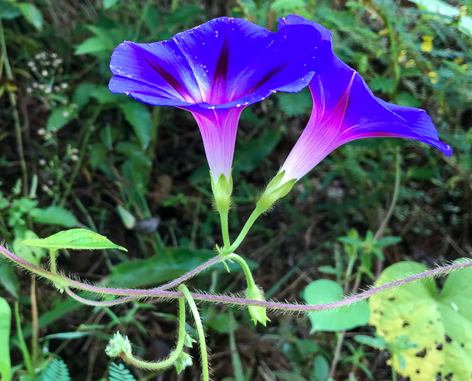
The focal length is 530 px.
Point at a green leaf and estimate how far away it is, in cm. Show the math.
Pixel: (165, 268)
Endpoints: (110, 276), (253, 262)
Span in pixels = sqrt((253 - 110)^2 + (276 - 262)^2) = 144 px
Physical span: about 5.0 cm
Depth = focal length * physical span / span in pixels = 530 * 5.0 / 144 = 18.4 cm
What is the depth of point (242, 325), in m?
0.20
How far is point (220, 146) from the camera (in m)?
0.13
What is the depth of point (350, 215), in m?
0.23
